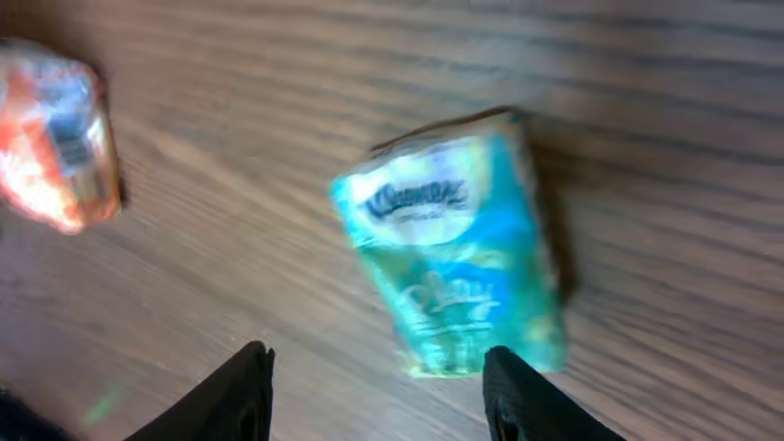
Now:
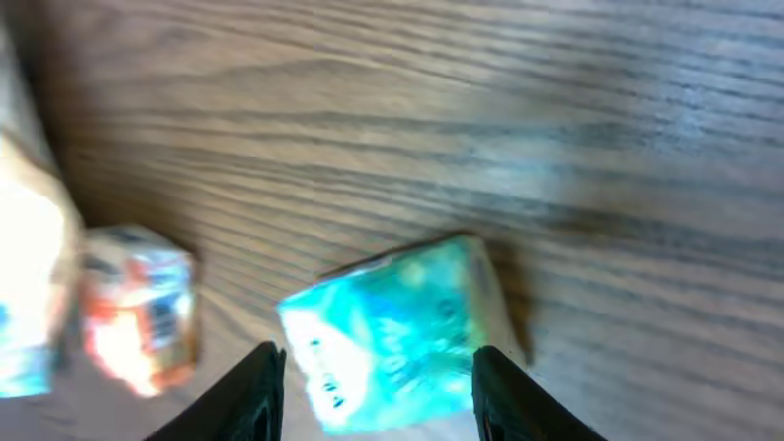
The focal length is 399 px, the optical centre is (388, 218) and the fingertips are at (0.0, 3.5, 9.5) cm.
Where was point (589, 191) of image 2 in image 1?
out of view
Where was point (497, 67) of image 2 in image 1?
out of view
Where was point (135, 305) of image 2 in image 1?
[26, 123]
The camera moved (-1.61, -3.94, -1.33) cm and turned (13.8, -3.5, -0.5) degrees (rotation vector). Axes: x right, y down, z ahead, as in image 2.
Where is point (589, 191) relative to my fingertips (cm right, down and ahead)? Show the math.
In image 1: out of view, so can't triangulate
Depth by eye: about 11.8 cm
Right of the camera = (x - centre x) * depth / focal length = (589 - 388) * 11.8 / 399 = 5.9 cm
Down from the camera = (y - centre y) * depth / focal length = (191 - 218) * 11.8 / 399 = -0.8 cm
From the fingertips = (right, down, depth) - fingertips = (5.9, -0.8, 11.8) - (0.0, 3.5, 9.5) = (5.9, -4.3, 2.3) cm
Would closing now pinch that exact spot? no
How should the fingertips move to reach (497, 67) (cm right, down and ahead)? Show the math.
In image 1: out of view, so can't triangulate
Depth by eye: about 12.4 cm
Right of the camera = (x - centre x) * depth / focal length = (497 - 388) * 12.4 / 399 = 3.4 cm
Down from the camera = (y - centre y) * depth / focal length = (67 - 218) * 12.4 / 399 = -4.7 cm
From the fingertips = (right, down, depth) - fingertips = (3.4, -4.7, 12.4) - (0.0, 3.5, 9.5) = (3.4, -8.2, 2.9) cm
Would closing now pinch that exact spot? no
